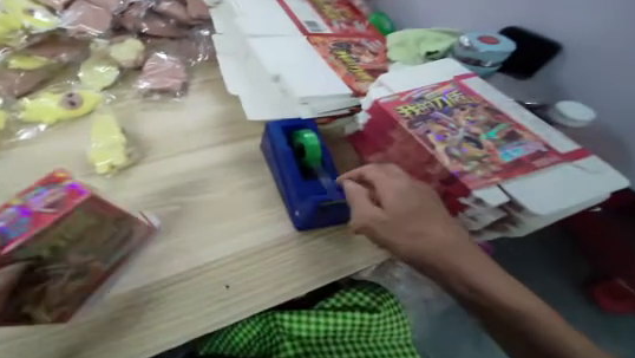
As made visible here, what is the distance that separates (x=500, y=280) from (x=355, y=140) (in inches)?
10.42

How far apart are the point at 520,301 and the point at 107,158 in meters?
0.408

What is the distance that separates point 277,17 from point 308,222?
1.241 feet

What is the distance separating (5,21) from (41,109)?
15.9 centimetres

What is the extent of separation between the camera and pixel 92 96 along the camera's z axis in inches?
17.92

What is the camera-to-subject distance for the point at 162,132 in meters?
0.475

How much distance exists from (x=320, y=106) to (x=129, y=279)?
0.310 metres

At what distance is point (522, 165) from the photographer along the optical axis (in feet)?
1.243

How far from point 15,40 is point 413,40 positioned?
0.570 meters

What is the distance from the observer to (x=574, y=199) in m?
0.376

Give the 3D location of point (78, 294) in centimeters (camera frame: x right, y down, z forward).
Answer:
(-17.5, 11.1, 27.5)

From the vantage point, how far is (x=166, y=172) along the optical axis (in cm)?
42.4

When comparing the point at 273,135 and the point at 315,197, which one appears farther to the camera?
the point at 273,135

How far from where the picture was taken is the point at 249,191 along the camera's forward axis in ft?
1.438

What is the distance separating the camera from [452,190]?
0.388 meters

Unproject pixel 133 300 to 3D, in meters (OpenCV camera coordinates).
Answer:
(-0.167, 0.144, 0.350)

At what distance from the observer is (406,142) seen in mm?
404

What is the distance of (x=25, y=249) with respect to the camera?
0.178 m

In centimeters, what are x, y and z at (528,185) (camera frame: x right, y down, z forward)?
(17.9, 0.2, 37.1)

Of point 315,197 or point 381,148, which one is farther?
point 381,148
